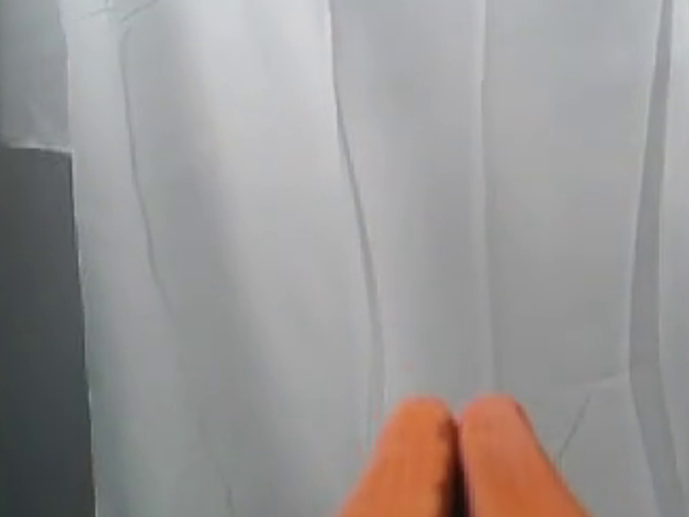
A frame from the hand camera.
Compute the depth of the spot at (687, 143) in camera coordinates. Answer in a sentence. Answer: I'd estimate 65.4 cm.
How far does the camera sit from the spot at (75, 147)? Answer in a sentence. Answer: It's 74.0 cm away.
What's the distance from my viewpoint to the spot at (234, 1)? Tell me briefly. Answer: Around 69.8 cm.
the depth at the spot at (13, 352)? Tell me briefly. Answer: 78.8 cm from the camera.
